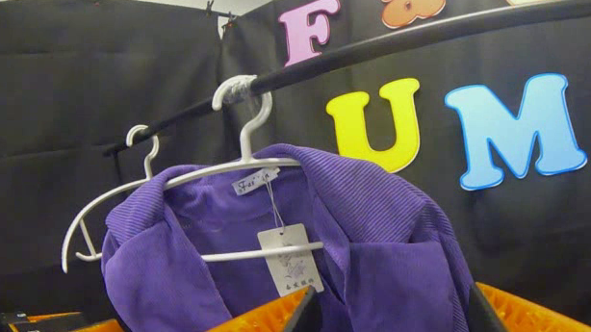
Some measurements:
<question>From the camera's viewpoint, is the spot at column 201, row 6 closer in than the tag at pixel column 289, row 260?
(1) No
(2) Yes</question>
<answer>(1) No</answer>
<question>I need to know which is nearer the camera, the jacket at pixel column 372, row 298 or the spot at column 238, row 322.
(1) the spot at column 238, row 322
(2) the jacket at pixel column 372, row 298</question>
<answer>(1) the spot at column 238, row 322</answer>
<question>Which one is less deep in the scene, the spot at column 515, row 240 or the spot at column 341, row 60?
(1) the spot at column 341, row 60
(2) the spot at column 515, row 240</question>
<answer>(1) the spot at column 341, row 60</answer>
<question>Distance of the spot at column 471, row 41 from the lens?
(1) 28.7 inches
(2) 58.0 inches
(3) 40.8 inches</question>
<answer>(1) 28.7 inches</answer>
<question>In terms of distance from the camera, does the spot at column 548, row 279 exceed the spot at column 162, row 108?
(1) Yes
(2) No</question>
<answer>(2) No</answer>
